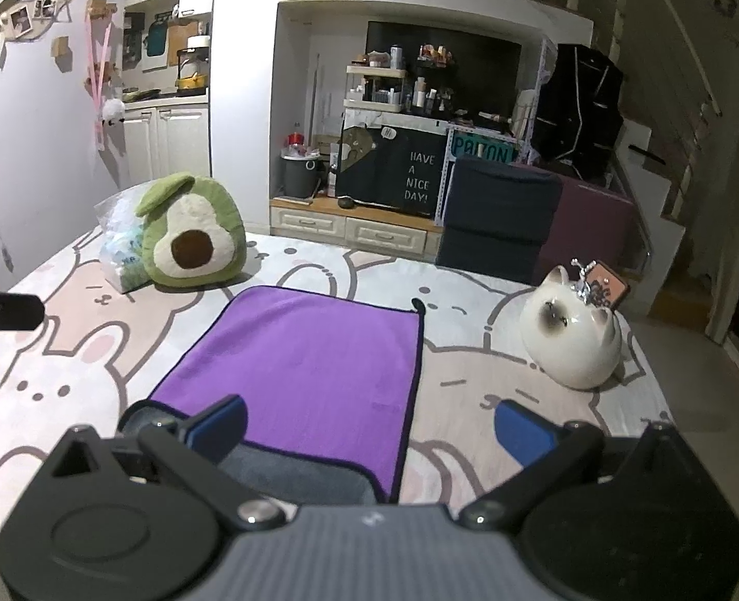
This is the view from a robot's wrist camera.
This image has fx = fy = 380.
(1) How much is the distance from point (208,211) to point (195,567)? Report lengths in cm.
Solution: about 60.2 centimetres
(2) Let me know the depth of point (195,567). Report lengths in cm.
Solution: about 3.9 centimetres
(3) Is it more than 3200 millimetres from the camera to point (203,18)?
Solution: no
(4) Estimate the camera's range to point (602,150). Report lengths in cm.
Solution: about 164.8 centimetres
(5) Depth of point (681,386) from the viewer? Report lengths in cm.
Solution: about 156.0 centimetres
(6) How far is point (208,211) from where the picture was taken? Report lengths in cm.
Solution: about 56.4 centimetres
